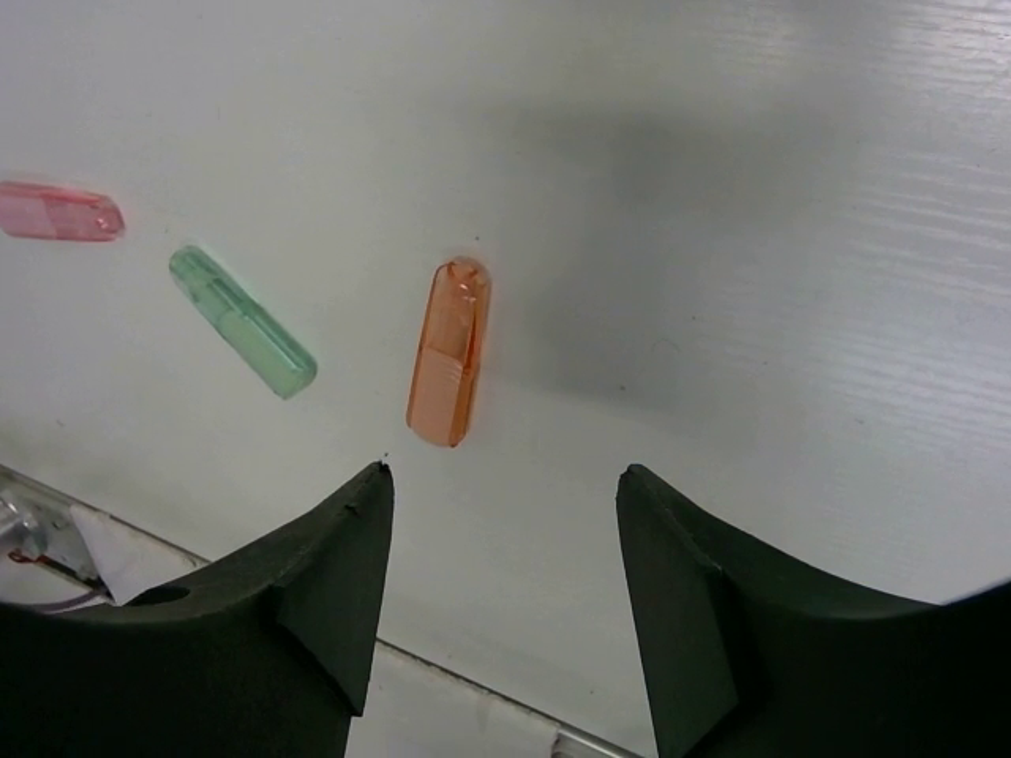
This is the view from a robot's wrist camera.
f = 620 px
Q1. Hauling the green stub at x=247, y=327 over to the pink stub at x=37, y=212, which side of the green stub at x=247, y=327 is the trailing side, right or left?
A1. right

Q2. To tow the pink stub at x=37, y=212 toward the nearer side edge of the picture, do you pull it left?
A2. yes

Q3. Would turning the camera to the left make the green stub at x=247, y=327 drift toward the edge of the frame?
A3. no

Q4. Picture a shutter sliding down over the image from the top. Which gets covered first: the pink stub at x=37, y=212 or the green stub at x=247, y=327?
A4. the pink stub

